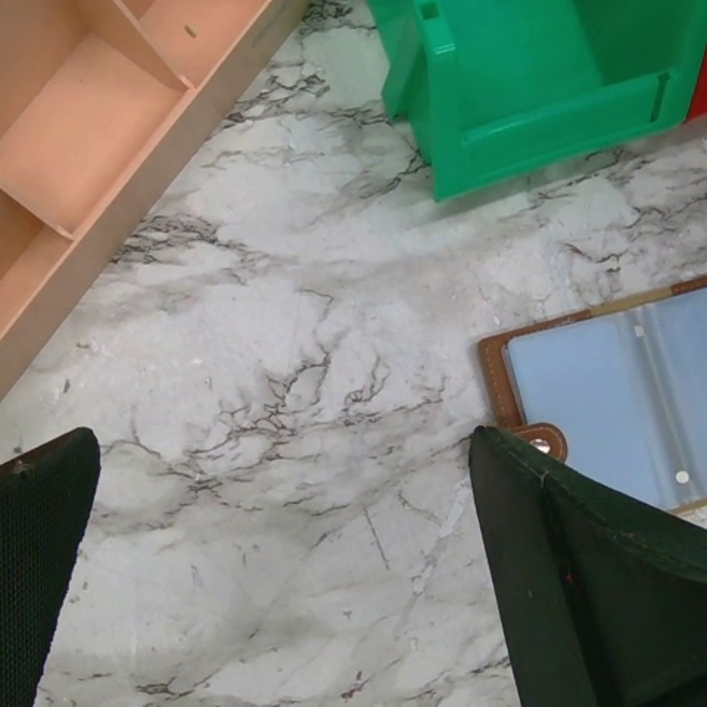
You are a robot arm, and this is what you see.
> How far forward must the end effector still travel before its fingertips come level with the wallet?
About 99 mm
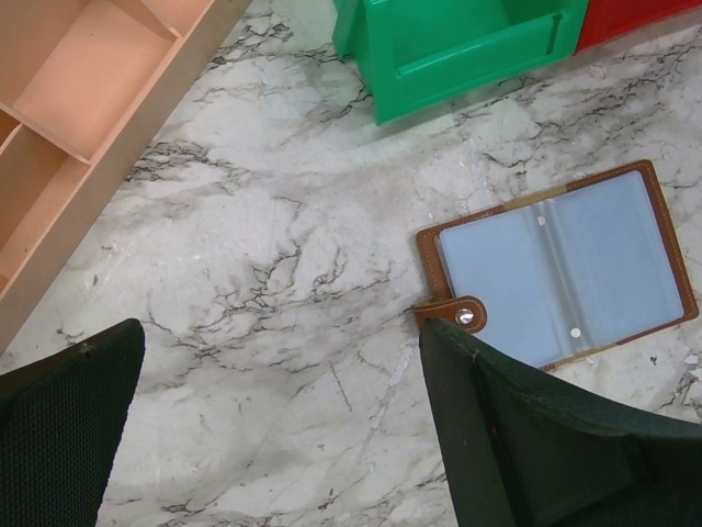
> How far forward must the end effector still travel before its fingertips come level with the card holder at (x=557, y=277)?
About 97 mm
